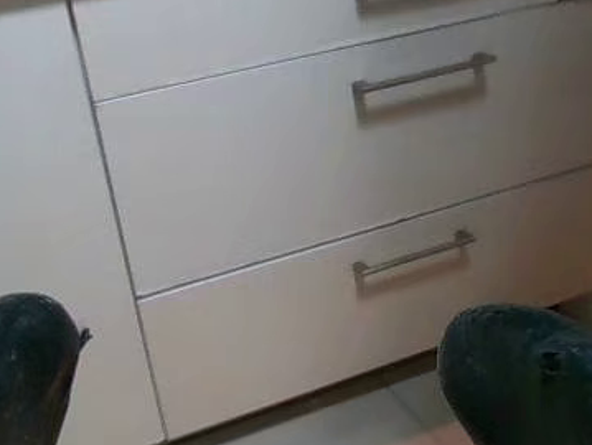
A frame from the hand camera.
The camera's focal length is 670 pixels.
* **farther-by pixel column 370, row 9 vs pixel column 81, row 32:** 103 millimetres
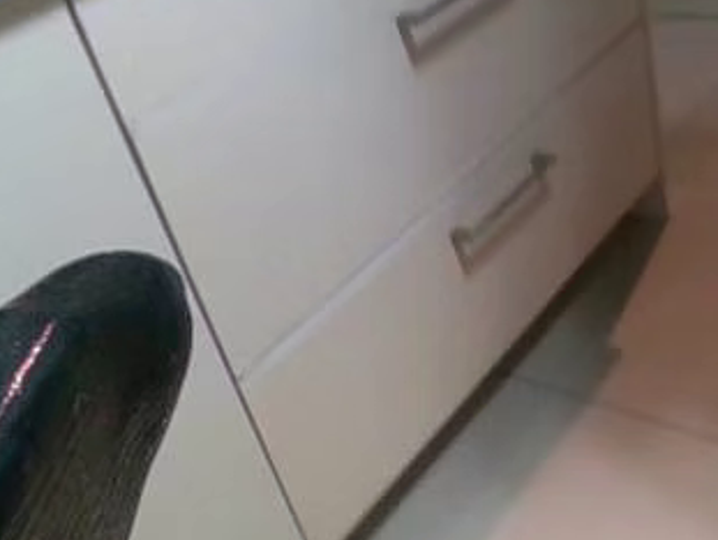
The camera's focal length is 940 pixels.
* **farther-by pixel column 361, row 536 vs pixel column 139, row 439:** 877 millimetres
